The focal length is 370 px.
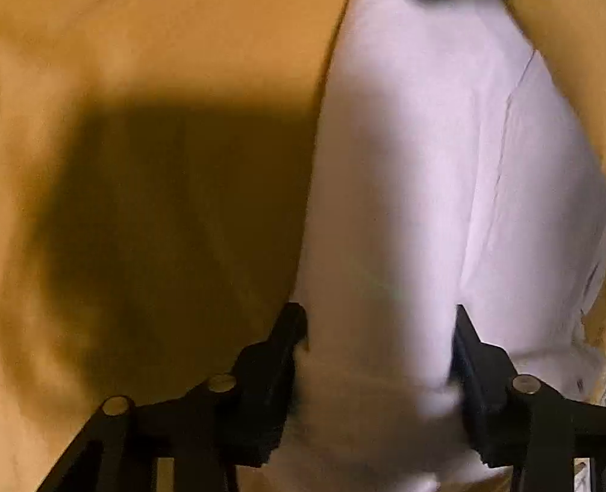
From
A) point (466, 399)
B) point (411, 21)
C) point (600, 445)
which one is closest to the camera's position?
point (600, 445)

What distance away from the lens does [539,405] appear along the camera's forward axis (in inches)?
2.53

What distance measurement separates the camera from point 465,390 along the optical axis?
0.273ft

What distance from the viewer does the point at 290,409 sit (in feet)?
0.308

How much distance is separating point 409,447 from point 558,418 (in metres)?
0.040

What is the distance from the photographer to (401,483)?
0.294 ft

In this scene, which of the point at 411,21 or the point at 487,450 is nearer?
the point at 487,450

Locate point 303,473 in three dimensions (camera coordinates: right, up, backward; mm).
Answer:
(-2, -68, -97)

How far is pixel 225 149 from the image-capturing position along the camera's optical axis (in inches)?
4.79

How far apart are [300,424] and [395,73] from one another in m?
0.108

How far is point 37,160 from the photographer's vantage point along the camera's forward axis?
3.70 inches

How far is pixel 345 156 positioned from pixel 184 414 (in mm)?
81

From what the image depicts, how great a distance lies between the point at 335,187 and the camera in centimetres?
10.7

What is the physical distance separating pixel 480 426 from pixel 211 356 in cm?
9.3

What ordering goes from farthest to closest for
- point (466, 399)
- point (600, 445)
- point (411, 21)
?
point (411, 21) → point (466, 399) → point (600, 445)

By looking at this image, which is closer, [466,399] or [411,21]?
[466,399]

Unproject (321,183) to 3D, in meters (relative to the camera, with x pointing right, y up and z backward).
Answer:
(0.006, 0.019, -0.112)

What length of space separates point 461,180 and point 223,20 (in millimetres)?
98

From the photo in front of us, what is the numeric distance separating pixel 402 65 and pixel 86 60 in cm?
10.3

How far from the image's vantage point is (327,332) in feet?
0.322

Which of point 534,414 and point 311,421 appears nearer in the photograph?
point 534,414

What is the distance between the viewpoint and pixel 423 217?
99mm

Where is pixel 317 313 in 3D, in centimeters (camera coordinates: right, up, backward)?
(0.4, -1.9, -10.2)
